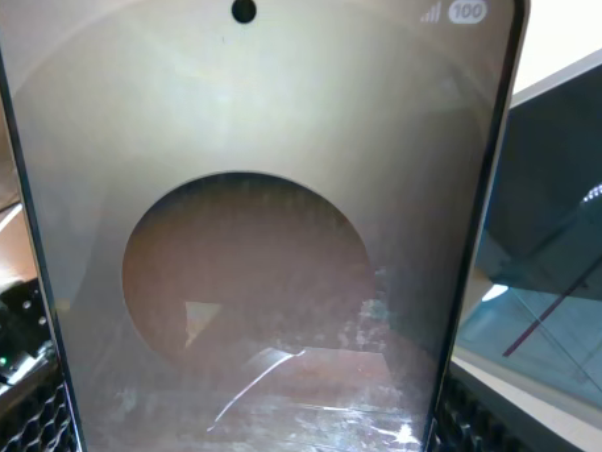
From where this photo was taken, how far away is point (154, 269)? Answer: approx. 8.4 cm
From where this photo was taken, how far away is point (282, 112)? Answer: approx. 7.4 cm
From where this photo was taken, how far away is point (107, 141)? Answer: approx. 7.5 cm
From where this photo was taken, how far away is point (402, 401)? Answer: approx. 9.7 cm
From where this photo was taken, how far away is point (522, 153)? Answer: approx. 82.6 cm
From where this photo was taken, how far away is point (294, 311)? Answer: approx. 8.9 cm
